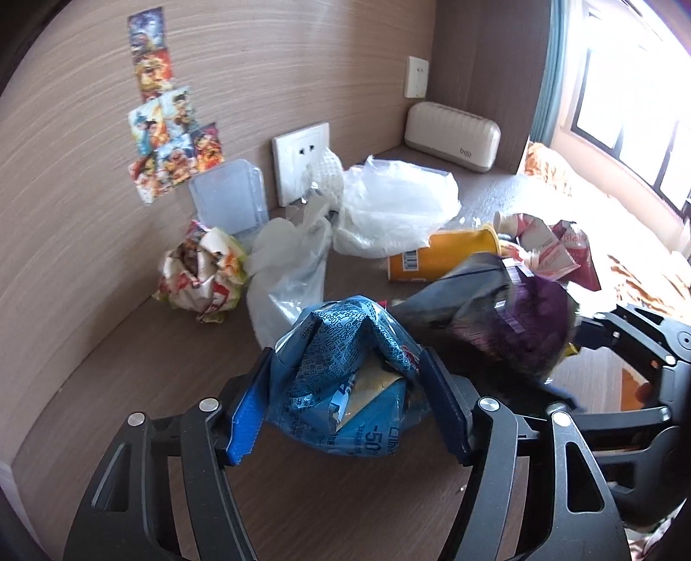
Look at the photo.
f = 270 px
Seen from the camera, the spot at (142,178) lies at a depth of 14.8 cm.
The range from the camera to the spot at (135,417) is 5.9 cm.
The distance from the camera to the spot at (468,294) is 11.9 cm.
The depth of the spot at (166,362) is 16.3 cm.
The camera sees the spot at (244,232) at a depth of 24.6 cm.
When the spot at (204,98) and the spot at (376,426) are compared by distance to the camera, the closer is the spot at (376,426).
